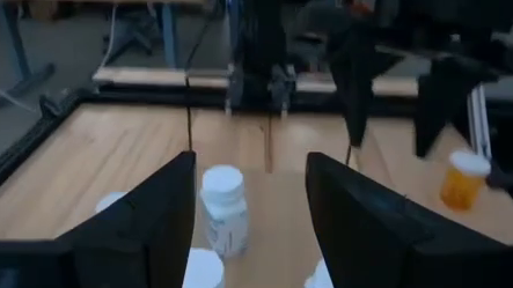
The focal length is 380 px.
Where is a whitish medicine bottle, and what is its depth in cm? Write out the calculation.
Pixel: (222, 189)
Edges: (218, 165), (231, 256)
Span in the image = sqrt((231 - 218)^2 + (256 - 165)^2) = 92 px
Actual span: about 9.1 cm
Depth = focal length * actual span / span in the image = 380 * 9.1 / 92 = 37.6 cm
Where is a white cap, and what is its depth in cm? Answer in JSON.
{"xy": [469, 162], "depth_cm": 47.5}
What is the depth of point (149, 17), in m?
3.714
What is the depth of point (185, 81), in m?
0.848
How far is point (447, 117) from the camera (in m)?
0.285
